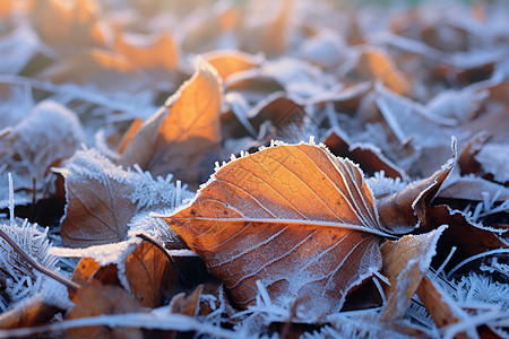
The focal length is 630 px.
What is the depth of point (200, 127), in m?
0.238
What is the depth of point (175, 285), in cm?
19.0
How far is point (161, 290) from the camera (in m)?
0.185
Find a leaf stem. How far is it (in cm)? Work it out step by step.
Location: (166, 255)
Edges: (141, 233), (190, 286)
Apparent size = √((190 - 141)² + (286 - 233)²) = 72 px
Actual size ≈ 2.2 cm
Depth = focal length × actual size / apparent size = 630 × 2.2 / 72 = 19.2 cm
